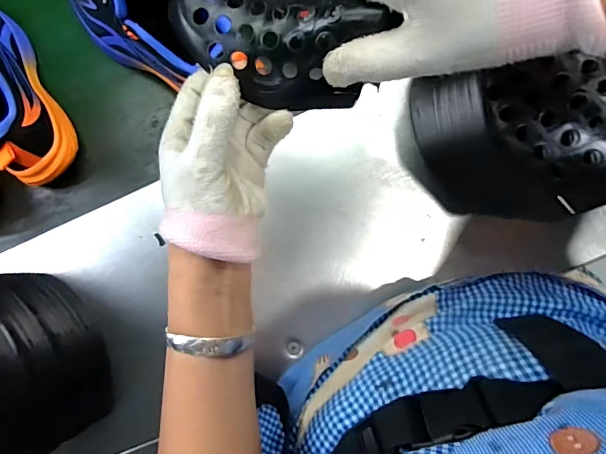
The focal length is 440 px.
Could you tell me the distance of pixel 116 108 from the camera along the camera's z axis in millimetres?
470

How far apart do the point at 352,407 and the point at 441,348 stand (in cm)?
7.4

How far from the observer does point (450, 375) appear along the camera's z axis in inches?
12.17

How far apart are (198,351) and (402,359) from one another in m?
0.148

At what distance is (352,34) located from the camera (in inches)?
9.07

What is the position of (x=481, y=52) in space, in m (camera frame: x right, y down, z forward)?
(0.076, -0.077, 0.205)

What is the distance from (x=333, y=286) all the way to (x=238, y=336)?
0.549ft

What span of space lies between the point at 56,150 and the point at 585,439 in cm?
44.8

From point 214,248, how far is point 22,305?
0.213 m

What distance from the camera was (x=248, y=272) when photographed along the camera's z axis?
0.287m

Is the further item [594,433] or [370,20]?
[370,20]

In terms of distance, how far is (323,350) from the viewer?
0.408 meters

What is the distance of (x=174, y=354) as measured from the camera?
28.1 centimetres

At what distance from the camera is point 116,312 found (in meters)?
0.437

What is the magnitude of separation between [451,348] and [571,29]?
208 millimetres

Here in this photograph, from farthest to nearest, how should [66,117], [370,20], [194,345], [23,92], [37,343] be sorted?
[66,117], [23,92], [37,343], [194,345], [370,20]

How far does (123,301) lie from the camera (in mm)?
447

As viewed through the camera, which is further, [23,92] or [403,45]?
[23,92]

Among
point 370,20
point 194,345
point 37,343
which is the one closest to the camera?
point 370,20

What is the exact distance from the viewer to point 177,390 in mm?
284

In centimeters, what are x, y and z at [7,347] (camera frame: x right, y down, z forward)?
(-21.9, 9.0, 29.9)

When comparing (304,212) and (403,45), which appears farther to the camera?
(304,212)

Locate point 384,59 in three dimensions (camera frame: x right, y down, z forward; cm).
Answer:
(3.8, -8.2, 22.2)
